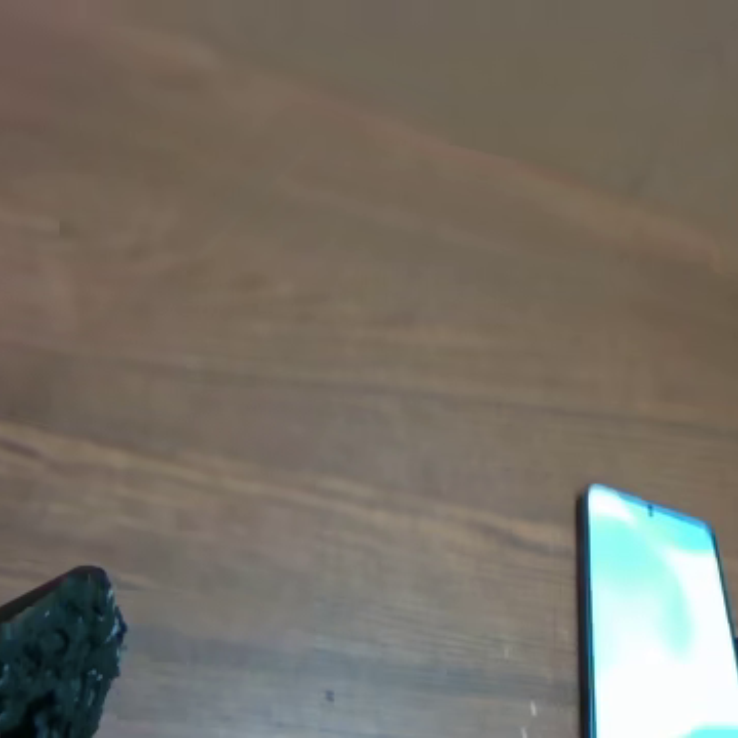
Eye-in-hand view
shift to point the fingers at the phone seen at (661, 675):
90 mm right, then 163 mm down
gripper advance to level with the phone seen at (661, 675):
121 mm
